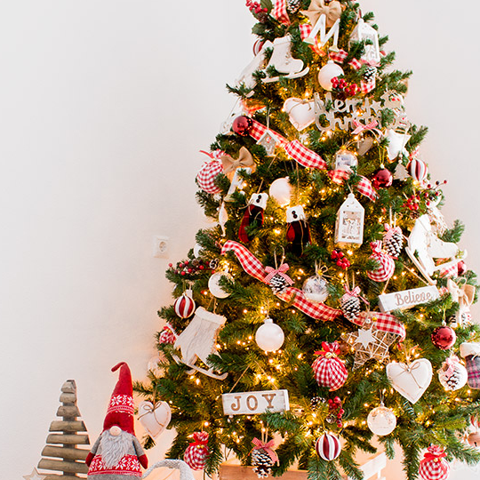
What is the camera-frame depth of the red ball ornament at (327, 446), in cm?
177.5
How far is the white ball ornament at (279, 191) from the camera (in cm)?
192.4
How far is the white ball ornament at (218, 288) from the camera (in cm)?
197.8
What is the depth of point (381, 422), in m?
1.822
